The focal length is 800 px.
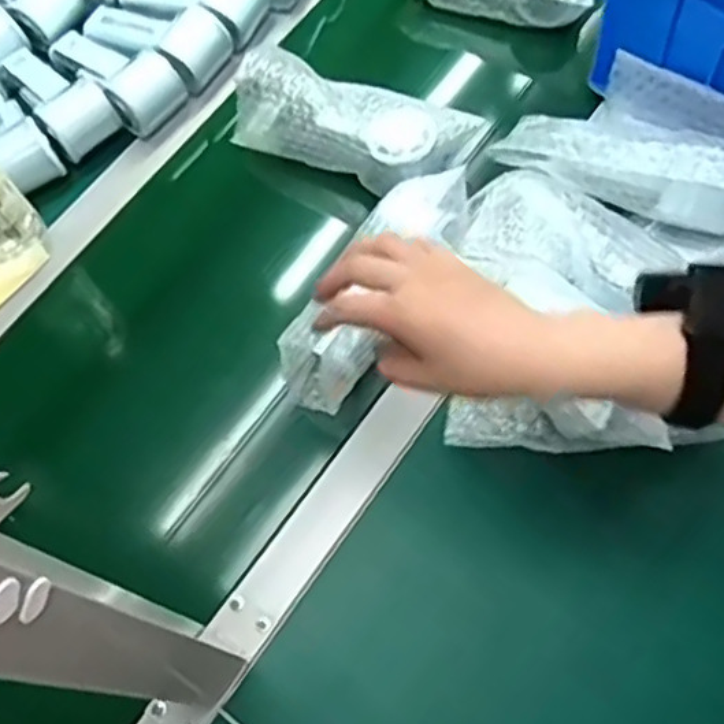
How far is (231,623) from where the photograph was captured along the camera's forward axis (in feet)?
1.810

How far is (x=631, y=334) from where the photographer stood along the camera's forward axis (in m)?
0.388

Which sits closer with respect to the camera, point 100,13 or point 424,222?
point 424,222

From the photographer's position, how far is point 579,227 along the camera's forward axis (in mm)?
593

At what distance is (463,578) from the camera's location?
1.953ft

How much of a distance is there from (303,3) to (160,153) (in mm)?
217

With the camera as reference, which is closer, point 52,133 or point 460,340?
point 460,340

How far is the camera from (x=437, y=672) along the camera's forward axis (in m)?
0.570

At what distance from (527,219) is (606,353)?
239mm

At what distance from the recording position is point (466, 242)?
633 millimetres

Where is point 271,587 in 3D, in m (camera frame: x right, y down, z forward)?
(-0.066, 0.165, 0.579)

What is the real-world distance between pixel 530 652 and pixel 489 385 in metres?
0.277

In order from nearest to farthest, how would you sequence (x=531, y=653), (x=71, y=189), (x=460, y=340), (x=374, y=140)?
(x=460, y=340) → (x=531, y=653) → (x=374, y=140) → (x=71, y=189)

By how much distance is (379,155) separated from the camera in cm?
65.3

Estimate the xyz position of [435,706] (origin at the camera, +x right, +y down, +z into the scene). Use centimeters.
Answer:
(5.2, 24.3, 55.9)

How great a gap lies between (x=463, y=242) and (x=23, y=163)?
0.388m

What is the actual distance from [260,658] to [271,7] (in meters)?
0.613

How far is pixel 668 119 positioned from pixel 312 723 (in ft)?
1.700

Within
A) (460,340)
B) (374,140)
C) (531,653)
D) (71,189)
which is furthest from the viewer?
(71,189)

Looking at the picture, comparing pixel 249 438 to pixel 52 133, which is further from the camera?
pixel 52 133

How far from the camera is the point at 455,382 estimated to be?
0.402 m

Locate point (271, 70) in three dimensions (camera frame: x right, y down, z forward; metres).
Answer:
(-0.076, -0.246, 0.674)

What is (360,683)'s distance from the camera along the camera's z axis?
0.554m
